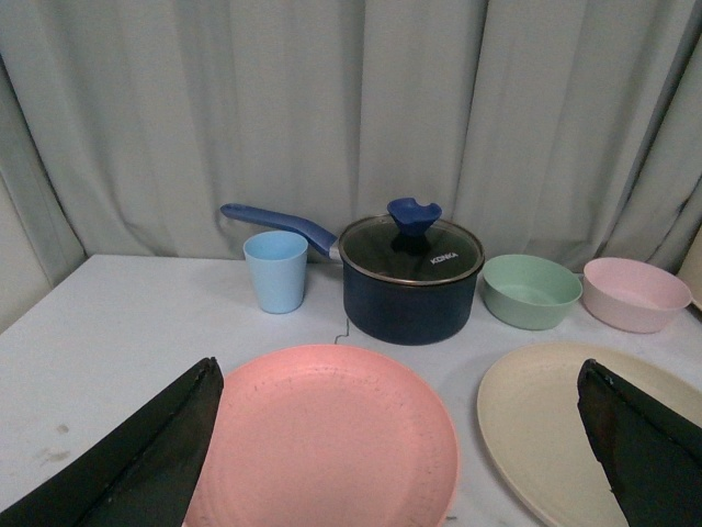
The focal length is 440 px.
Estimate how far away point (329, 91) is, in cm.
50.1
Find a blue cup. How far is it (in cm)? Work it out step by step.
Position in the image: (279, 246)
Edges: (275, 231), (275, 313)
Apparent size = 313 - 231 = 82 px
True size ≈ 10.4 cm
Depth = focal length · true size / apparent size = 440 · 10.4 / 82 = 55.8 cm
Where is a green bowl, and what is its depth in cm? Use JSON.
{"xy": [530, 291], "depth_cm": 60.2}
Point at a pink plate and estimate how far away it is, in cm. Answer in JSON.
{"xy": [332, 436], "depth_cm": 39.2}
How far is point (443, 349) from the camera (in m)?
0.505
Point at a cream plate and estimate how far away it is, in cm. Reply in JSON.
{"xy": [542, 394], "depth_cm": 43.7}
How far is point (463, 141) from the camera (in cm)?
53.3
